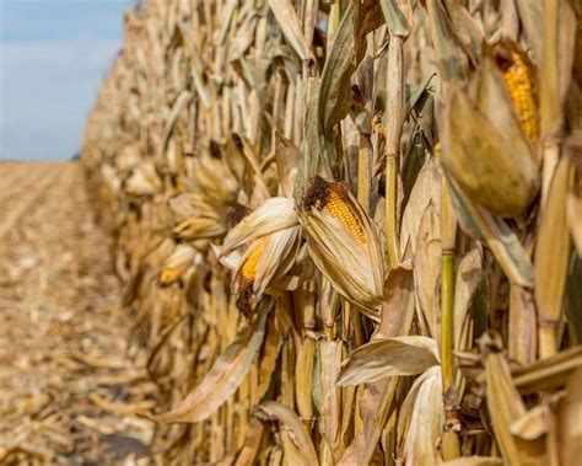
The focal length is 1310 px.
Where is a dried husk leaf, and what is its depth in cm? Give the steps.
Location: (553, 261)
Opposite edges: (545, 357), (565, 157)
Size in pixels = sqrt((565 - 545)^2 + (357 - 157)^2) = 201 px
Actual size: about 23.0 cm
Distance from the camera = focal length * actual size / size in pixels = 1310 * 23.0 / 201 = 149.9 cm
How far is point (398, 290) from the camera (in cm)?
192.9
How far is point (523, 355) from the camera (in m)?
1.539
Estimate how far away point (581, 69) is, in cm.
153.0
